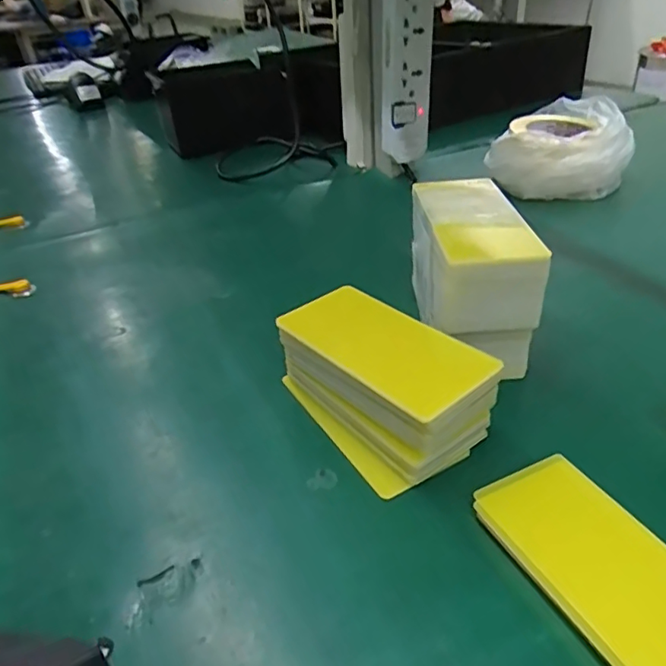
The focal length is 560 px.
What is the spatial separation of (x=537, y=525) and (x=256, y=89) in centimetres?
82.7

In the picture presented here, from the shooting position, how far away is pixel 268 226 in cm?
67.9

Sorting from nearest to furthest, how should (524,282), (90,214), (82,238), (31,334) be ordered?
1. (524,282)
2. (31,334)
3. (82,238)
4. (90,214)

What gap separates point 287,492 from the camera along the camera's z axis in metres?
0.345

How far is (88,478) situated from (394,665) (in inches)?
8.88

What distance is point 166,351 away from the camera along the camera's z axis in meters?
0.469

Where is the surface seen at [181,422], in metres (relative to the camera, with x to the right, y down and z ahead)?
(-0.109, 0.064, 0.402)

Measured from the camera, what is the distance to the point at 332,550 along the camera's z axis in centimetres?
30.7

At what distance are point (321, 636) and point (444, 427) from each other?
0.125 meters

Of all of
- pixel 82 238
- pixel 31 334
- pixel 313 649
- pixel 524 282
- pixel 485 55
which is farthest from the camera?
pixel 485 55

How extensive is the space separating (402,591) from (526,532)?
0.076m

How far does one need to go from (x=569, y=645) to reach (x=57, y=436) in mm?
344

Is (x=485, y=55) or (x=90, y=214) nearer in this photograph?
(x=90, y=214)

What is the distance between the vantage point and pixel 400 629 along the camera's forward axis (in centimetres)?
26.8

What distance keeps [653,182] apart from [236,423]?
0.633 m

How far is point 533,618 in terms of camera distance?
273 millimetres

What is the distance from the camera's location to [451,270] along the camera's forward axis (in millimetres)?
358

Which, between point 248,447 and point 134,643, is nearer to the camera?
point 134,643

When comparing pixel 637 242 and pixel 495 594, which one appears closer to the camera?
pixel 495 594

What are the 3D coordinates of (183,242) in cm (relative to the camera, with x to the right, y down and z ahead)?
(-17.1, -10.4, 63.6)

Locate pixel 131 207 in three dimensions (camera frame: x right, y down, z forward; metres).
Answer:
(-0.275, -0.172, 0.761)

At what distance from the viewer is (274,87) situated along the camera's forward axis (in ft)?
3.081

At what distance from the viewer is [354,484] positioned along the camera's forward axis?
0.349m
